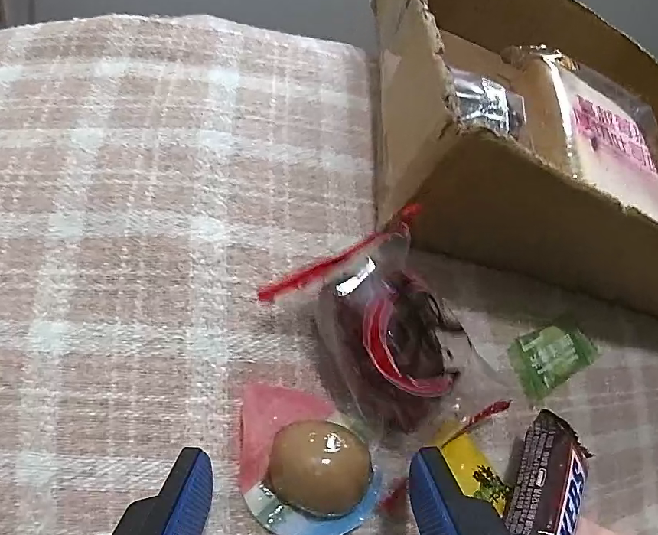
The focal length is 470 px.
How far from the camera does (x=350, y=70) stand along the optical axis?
21.4 centimetres

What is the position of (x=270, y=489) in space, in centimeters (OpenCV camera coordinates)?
(-1.6, 6.0, 11.8)

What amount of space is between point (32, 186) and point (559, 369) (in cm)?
20.8

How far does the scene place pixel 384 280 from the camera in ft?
0.424

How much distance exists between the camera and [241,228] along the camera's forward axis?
0.156 m

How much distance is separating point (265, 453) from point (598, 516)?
141mm

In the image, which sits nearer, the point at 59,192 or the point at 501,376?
the point at 59,192

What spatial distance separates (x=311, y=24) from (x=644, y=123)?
21.42 inches

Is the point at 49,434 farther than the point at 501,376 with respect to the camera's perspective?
No

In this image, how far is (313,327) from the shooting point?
148 mm

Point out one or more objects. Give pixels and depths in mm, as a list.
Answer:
- brown egg-shaped snack (320, 467): 114 mm
- cardboard box (564, 226): 146 mm
- green candy (549, 355): 169 mm
- yellow packet (473, 475): 133 mm

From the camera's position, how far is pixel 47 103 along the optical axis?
0.508 feet

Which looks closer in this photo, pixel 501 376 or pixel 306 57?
pixel 501 376

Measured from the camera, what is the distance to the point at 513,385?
163mm

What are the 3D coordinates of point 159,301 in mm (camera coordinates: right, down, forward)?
(-51, 9, 136)

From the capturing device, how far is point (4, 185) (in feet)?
0.445

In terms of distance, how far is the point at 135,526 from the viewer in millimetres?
74

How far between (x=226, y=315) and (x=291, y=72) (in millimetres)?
121
